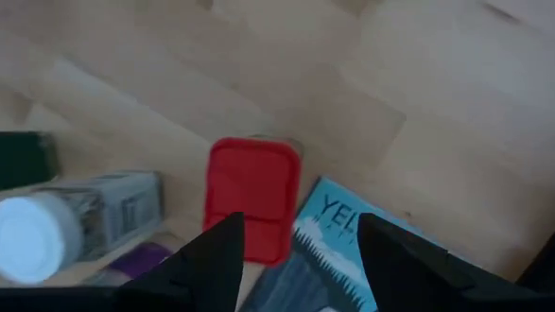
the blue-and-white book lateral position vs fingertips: Right: 1.8 inches
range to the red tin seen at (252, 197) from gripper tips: 2.2 inches
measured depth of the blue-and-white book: 9.1 inches
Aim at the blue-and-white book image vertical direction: Down
